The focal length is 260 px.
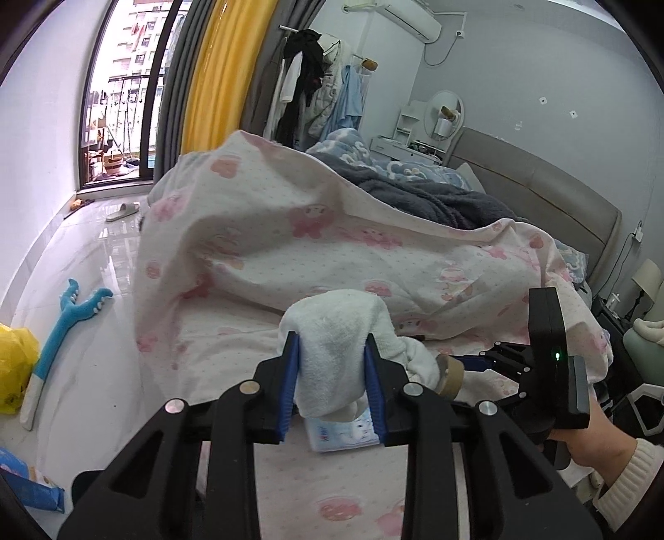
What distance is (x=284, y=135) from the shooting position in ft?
5.20

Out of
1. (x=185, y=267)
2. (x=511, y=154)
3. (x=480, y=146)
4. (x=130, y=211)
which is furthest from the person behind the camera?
(x=480, y=146)

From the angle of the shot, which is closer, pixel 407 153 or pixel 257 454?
pixel 257 454

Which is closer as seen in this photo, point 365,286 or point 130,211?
point 365,286

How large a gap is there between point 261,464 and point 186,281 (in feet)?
0.66

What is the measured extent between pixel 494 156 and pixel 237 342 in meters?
2.15

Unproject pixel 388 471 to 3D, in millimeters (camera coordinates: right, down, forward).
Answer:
(45, 153, 153)

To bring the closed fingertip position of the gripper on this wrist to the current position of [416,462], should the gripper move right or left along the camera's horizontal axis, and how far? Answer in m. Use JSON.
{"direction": "right", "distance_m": 0.021}

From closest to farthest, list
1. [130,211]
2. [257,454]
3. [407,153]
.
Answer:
[257,454]
[130,211]
[407,153]

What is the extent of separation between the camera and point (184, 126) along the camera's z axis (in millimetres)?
1266

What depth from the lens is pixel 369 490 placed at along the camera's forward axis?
0.14 metres

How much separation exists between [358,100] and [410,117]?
2.719 ft

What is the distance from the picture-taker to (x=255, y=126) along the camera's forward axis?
150.9 cm

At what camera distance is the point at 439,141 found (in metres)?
2.01

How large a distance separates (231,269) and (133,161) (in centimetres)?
290.2

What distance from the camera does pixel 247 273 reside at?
0.840 ft

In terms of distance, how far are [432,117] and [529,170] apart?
3.770 ft

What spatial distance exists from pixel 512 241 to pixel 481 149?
1841 mm

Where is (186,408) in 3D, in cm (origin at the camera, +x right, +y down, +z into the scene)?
(-4.5, 4.1, 6.3)

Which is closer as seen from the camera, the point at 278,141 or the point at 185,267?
the point at 185,267

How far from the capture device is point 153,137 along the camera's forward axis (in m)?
1.43

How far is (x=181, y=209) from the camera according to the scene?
8.83 inches

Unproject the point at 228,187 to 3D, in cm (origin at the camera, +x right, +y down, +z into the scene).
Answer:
(-10.2, -8.8, 23.2)

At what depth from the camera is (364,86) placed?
165.7 cm

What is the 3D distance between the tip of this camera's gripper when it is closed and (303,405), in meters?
0.04

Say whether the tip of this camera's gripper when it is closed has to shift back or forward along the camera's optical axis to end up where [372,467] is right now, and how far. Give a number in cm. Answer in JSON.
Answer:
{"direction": "forward", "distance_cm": 2.4}

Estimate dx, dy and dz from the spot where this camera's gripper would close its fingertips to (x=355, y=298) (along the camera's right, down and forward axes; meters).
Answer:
(0.014, -0.023, 0.006)
